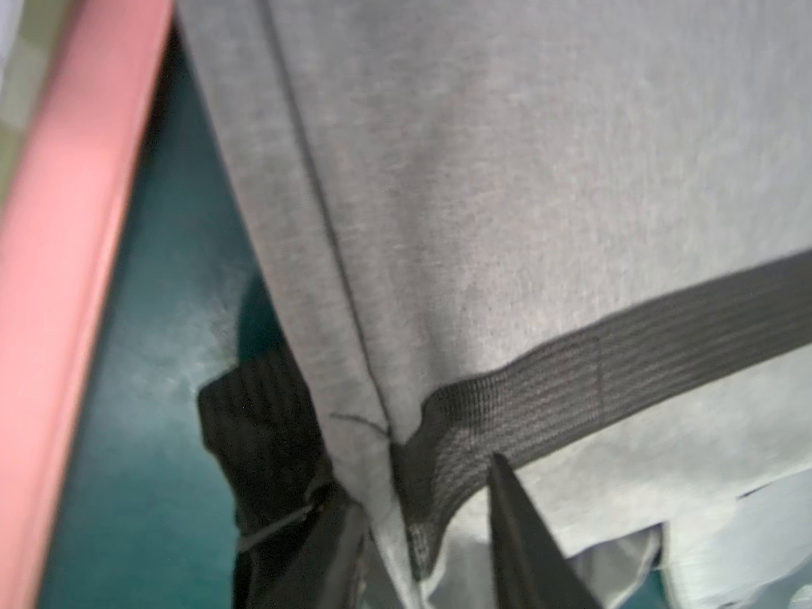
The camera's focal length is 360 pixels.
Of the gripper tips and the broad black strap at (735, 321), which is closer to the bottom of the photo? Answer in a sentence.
The gripper tips are closer to the bottom edge than the broad black strap at (735, 321).
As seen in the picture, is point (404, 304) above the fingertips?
Yes.
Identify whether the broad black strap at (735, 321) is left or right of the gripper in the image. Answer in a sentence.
With the gripper as reference, the broad black strap at (735, 321) sits to the right.
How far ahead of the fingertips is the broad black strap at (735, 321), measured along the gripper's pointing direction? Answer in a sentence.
Moving straight along its axis, the tool tip reaches the level of the broad black strap at (735, 321) after 0.045 meters.
